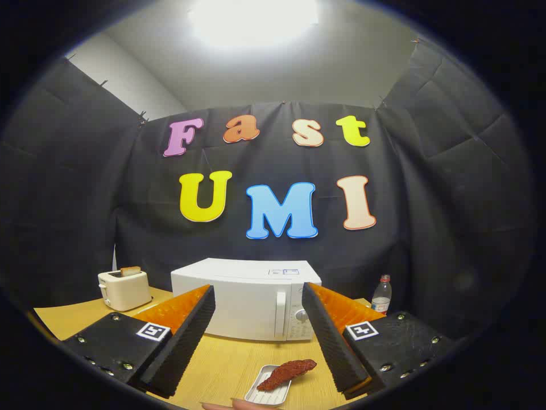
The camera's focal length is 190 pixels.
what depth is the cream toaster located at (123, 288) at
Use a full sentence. The distance from the camera to the cream toaster located at (123, 288) comes out to 44.3 centimeters.
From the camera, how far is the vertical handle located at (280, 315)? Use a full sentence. The photo places the vertical handle located at (280, 315) at a depth of 38.7 centimeters.
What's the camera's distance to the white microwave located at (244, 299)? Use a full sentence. In camera coordinates, the white microwave located at (244, 299) has a depth of 40.2 centimeters.
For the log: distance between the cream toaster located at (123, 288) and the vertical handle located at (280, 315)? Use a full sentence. The cream toaster located at (123, 288) and the vertical handle located at (280, 315) sit about 56.5 centimeters from each other.
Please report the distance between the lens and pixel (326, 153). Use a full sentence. The z-distance from the camera to pixel (326, 153) is 96.8 centimeters.
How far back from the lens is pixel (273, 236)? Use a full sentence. Pixel (273, 236) appears at a camera distance of 84.9 centimeters.
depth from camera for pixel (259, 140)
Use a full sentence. The distance from the camera to pixel (259, 140) comes out to 102.1 centimeters.
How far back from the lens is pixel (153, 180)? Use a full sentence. Pixel (153, 180) sits 95.2 centimeters from the camera.
